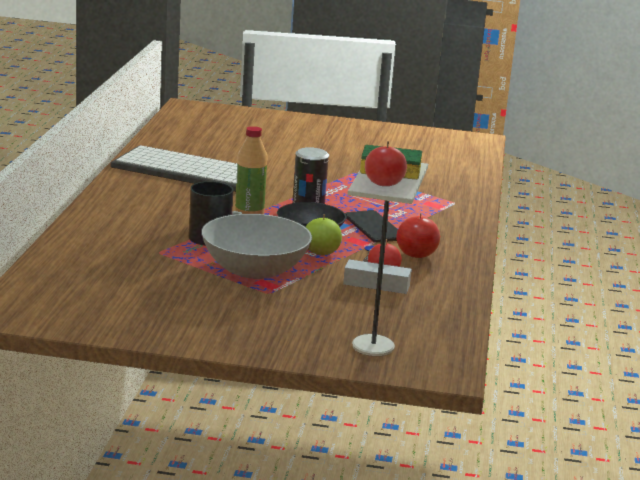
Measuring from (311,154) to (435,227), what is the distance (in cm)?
31.4

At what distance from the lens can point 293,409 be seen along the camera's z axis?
11.499ft

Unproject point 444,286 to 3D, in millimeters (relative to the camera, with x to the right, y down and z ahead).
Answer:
(222, 83, 2405)

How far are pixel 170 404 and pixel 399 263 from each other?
4.106 ft

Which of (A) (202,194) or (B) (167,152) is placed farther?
(B) (167,152)

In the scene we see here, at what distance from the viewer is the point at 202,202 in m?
2.471

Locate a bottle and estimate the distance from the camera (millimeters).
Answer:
[251,174], 2611 millimeters

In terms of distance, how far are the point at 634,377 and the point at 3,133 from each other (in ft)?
9.221

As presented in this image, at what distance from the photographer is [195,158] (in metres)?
2.904

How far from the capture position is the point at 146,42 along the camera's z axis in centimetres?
424.1

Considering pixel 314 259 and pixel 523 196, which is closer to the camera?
pixel 314 259

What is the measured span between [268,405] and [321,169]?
1043mm

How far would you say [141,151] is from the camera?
292.2cm

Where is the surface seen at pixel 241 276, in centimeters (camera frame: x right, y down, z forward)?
(-13.8, 6.4, 237.7)

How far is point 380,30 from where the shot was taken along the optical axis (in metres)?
4.246

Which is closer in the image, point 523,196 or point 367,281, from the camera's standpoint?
point 367,281

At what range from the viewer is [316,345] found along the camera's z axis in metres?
2.153

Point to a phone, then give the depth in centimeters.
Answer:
(371, 225), 263.4 centimeters

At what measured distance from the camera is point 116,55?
4.272 m
